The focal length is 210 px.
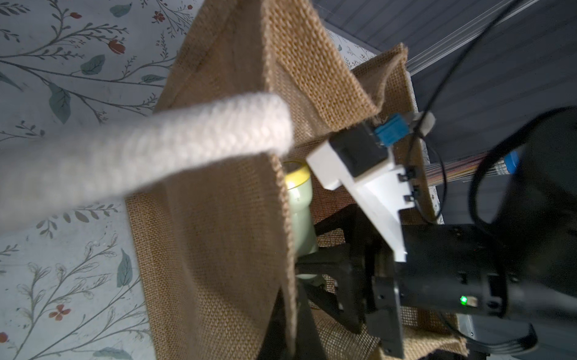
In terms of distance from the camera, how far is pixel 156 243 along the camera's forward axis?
212mm

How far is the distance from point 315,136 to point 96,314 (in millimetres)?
265

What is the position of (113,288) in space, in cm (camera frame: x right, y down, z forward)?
(-17.9, 10.4, 21.2)

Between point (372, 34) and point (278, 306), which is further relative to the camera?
point (372, 34)

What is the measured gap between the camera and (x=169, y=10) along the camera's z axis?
0.29 metres

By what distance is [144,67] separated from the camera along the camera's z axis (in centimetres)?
26.2

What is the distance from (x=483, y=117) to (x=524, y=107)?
80mm

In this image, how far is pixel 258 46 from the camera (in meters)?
0.07

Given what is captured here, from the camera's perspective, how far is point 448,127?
2.232ft

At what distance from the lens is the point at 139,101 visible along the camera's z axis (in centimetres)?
25.3

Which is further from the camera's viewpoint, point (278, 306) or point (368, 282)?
point (368, 282)

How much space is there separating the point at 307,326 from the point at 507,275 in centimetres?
12.9

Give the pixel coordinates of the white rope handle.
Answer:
(138, 154)

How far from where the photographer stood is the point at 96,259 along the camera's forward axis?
0.684ft

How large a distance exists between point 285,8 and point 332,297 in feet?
0.56

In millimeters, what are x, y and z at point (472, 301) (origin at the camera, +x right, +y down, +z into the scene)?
(111, 68, 124)

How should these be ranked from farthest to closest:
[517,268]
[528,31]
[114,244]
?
[528,31], [114,244], [517,268]

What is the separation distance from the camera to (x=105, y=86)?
236mm
